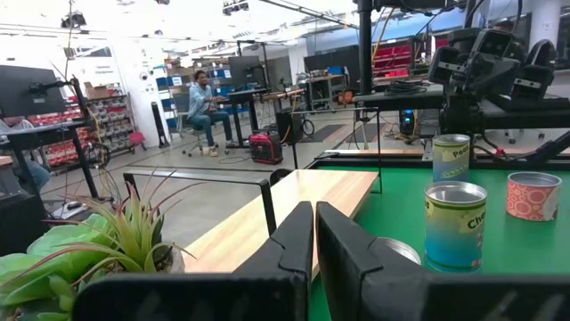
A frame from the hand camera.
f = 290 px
how far do I still have to push forward to be even with the wide can seen at x=456, y=199
Answer: Something like 20.1 cm.
How far must the arm move sideways so the gripper is aligned with the wide can seen at x=456, y=199?
Answer: For the wide can seen at x=456, y=199: 18.4 cm right.
